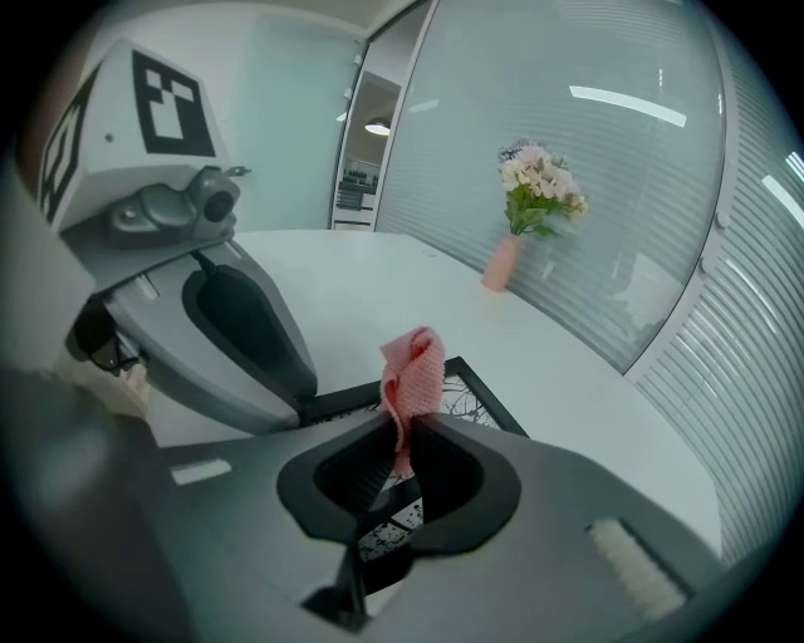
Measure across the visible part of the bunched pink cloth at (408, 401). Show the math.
Real span ≈ 3.3 cm
Edges: (382, 401), (441, 401)
Span in pixels = 441 − 382 = 59 px
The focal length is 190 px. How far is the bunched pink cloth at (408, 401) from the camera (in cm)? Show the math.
Depth = focal length × real span / span in pixels = 190 × 3.3 / 59 = 10.6 cm
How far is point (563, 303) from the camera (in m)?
0.355
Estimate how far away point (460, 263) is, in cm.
52.4
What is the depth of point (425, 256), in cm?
48.6
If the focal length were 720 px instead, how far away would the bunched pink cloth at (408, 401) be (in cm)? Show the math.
Depth = focal length × real span / span in pixels = 720 × 3.3 / 59 = 40.3 cm
